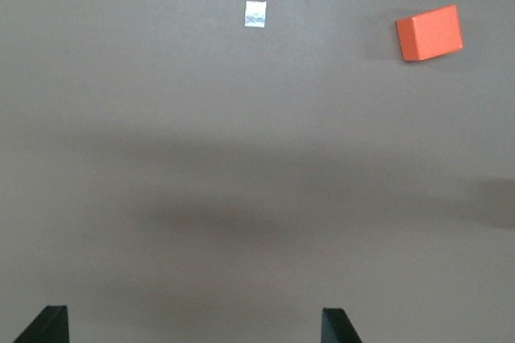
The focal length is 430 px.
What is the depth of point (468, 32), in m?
0.510
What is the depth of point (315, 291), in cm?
58.7
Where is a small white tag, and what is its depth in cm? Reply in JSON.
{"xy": [255, 13], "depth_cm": 51.1}
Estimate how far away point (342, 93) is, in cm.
52.9
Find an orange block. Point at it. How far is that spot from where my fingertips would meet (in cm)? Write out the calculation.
Where the fingertips would meet: at (196, 317), depth ≈ 16.4 cm
Orange block: at (431, 33), depth ≈ 46.4 cm
Forward = object depth - fingertip depth = 46.4 - 16.4 = 30.0 cm
Right of the fingertips ≈ 23.6 cm
Down from the fingertips ≈ -19.3 cm
Total distance = sqrt(forward^2 + right^2 + down^2) = sqrt(30.0^2 + 23.6^2 + (-19.3)^2) = 42.8 cm
